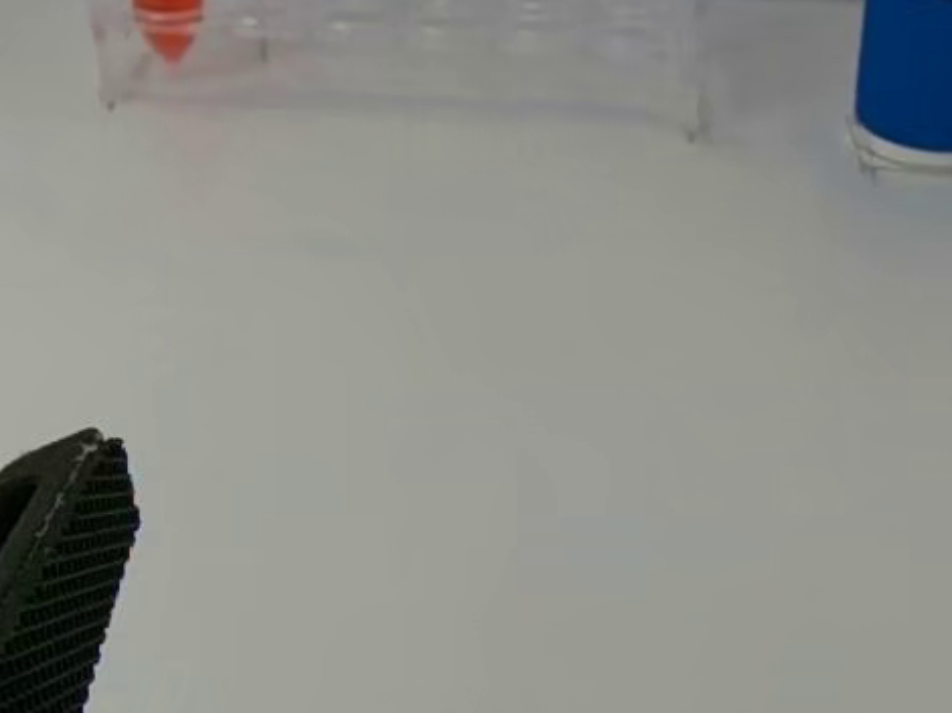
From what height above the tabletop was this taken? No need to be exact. 212 millimetres
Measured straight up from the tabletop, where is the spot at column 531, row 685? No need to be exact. 0 millimetres
